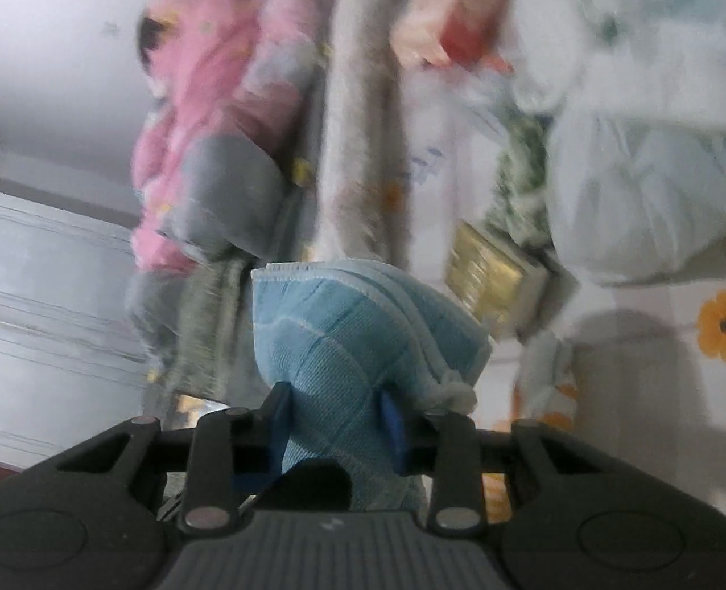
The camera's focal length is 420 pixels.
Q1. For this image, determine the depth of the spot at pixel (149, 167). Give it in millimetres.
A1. 1617

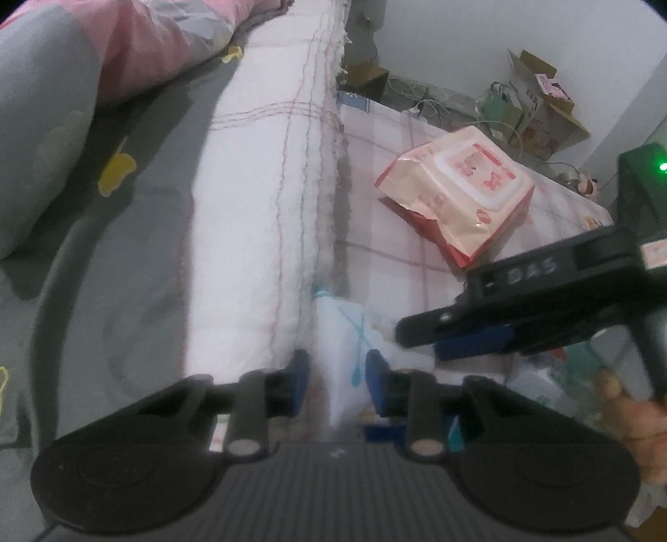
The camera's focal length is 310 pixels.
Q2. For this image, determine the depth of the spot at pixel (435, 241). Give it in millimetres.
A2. 274

